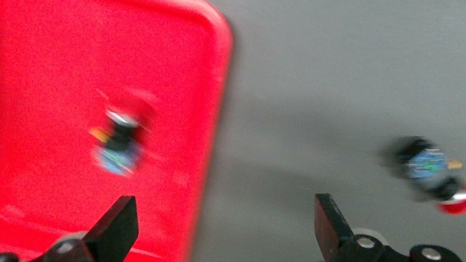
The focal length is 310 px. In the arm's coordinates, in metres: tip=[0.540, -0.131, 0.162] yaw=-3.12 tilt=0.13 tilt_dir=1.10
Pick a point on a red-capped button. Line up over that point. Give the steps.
Red-capped button: pixel (119, 139)
Spot straight below the gripper: (246, 126)
Gap right in the picture: about -0.129 m
Gap up in the picture: about -0.006 m
Picture right, in the arm's axes = (cos(yaw), sin(yaw)) = (cos(-3.12), sin(-3.12)) = (-1.000, -0.022)
Picture up, in the arm's axes = (-sin(yaw), cos(yaw)) = (0.022, -1.000)
Move = gap right * picture right + gap up * picture up = -0.129 * (-1.000, -0.022) + (-0.006) * (0.022, -1.000) = (0.129, 0.009) m
Target = tip + move = (0.540, -0.131) + (0.129, 0.009) = (0.669, -0.122) m
Distance to move = sqrt(0.129^2 + 0.009^2) = 0.129 m
Lined up already (within 0.02 m)? 0.129 >= 0.02, so no
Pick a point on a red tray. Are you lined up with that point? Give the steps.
Red tray: pixel (56, 34)
Spot straight below the gripper: (246, 126)
Gap right in the picture: about -0.197 m
Gap up in the picture: about 0.100 m
Picture right, in the arm's axes = (cos(yaw), sin(yaw)) = (cos(-3.12), sin(-3.12)) = (-1.000, -0.022)
Picture up, in the arm's axes = (-sin(yaw), cos(yaw)) = (0.022, -1.000)
Move = gap right * picture right + gap up * picture up = -0.197 * (-1.000, -0.022) + 0.100 * (0.022, -1.000) = (0.199, -0.096) m
Target = tip + move = (0.540, -0.131) + (0.199, -0.096) = (0.739, -0.227) m
Distance to move = sqrt(0.199^2 + (-0.096)^2) = 0.221 m
Lined up (within 0.02 m)? 0.221 >= 0.02, so no
